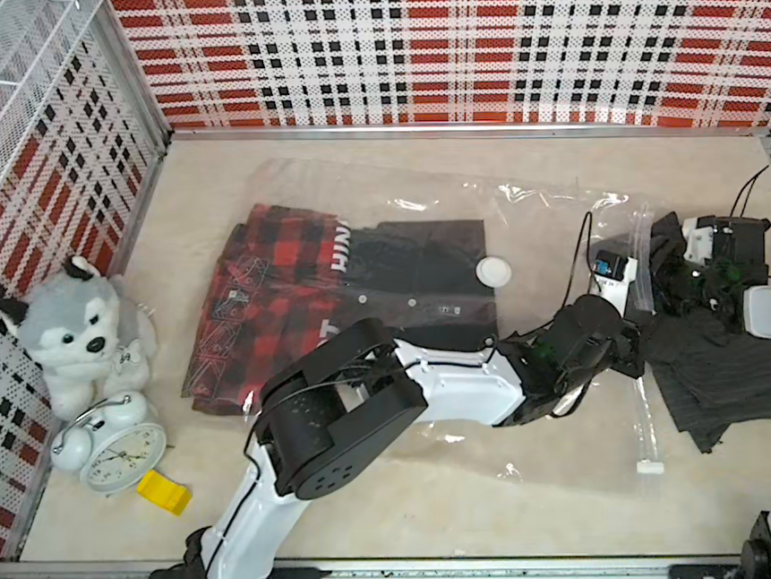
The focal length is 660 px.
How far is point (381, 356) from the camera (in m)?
0.558
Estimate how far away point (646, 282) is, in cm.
89.5
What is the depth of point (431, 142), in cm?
124.2
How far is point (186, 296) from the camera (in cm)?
101.0
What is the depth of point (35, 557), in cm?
78.6
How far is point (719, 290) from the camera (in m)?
0.804
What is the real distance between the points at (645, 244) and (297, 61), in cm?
67.4
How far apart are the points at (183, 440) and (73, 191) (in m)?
0.422
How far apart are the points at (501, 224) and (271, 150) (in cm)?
46.2
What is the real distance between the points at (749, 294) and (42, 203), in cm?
93.1
